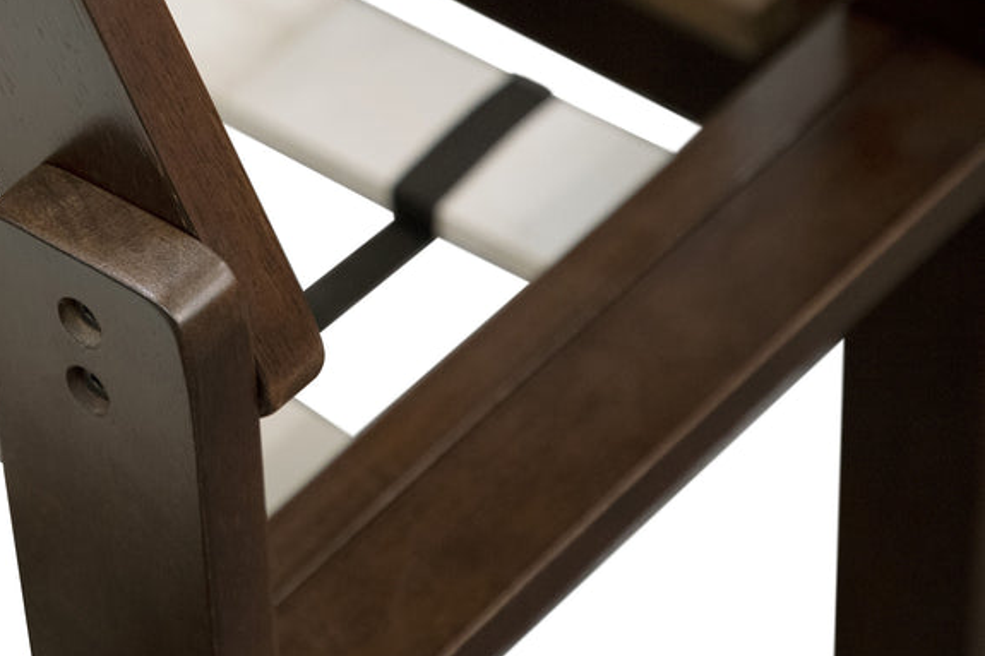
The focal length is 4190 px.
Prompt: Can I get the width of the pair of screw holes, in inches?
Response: About 0.5 inches.

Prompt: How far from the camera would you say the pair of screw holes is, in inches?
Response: About 46.5 inches.

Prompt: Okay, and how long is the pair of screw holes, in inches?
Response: About 1.3 inches.

